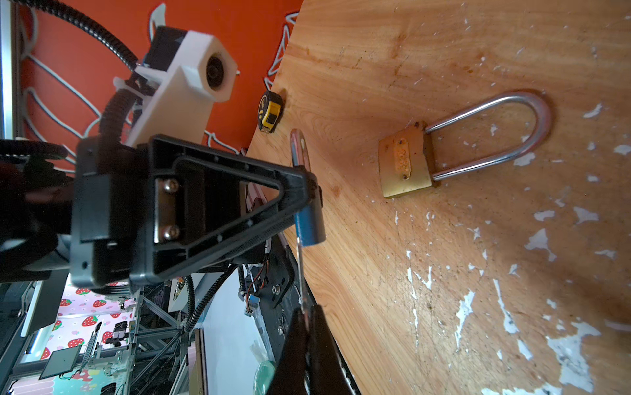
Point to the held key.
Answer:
(299, 270)

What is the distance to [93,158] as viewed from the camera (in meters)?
0.097

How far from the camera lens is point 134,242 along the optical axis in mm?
102

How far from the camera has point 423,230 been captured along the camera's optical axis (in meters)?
0.188

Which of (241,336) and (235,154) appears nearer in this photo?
(235,154)

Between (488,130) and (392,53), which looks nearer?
(488,130)

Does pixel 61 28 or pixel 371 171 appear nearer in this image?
pixel 371 171

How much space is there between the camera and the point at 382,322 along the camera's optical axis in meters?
0.202

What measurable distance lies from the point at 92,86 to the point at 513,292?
2.199 ft

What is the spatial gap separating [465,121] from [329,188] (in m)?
0.159

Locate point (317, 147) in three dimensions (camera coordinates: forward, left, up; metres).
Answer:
(0.331, -0.014, 0.060)

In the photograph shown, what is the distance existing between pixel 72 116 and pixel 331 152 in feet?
1.726

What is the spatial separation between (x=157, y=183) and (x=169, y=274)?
0.039 meters

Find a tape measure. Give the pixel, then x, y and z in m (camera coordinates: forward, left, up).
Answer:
[270,111], at (0.430, 0.074, 0.145)

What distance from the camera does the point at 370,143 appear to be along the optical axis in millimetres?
252

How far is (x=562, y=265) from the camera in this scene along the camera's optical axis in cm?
12.4

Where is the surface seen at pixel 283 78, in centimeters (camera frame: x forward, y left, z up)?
(47.5, 5.4, 22.6)

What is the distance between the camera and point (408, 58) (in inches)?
9.05

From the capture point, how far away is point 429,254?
18.1cm
